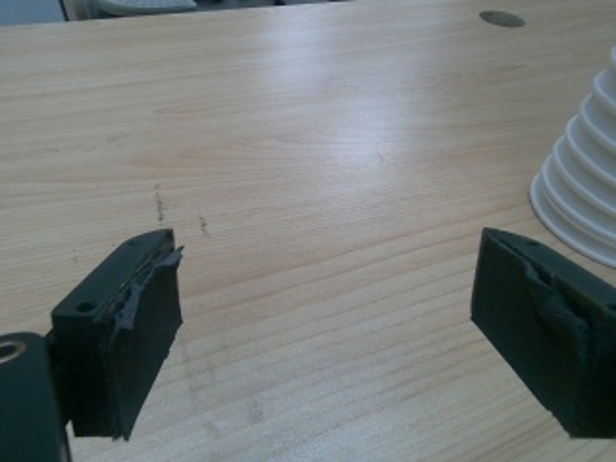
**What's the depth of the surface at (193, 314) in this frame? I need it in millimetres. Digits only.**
180

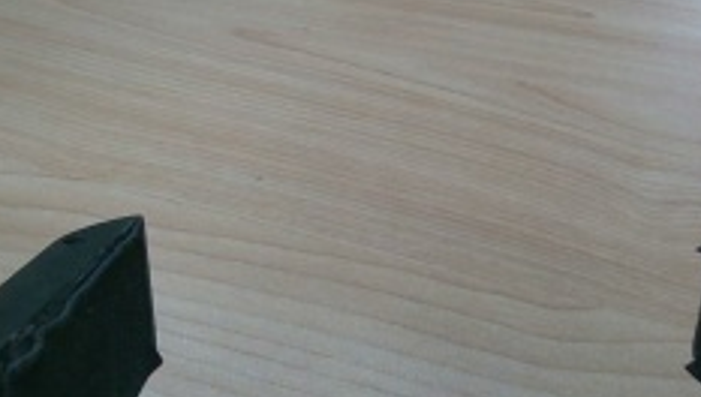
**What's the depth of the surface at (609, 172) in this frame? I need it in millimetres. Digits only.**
217

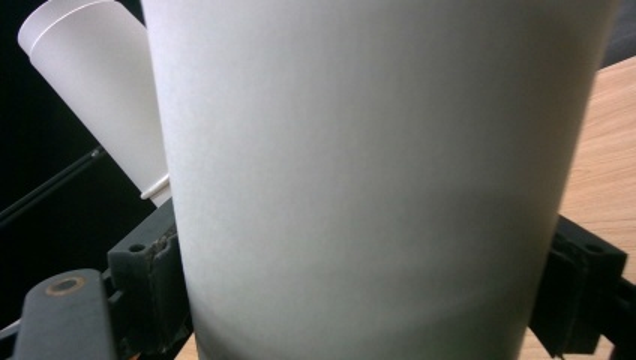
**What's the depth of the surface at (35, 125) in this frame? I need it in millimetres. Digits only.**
1085

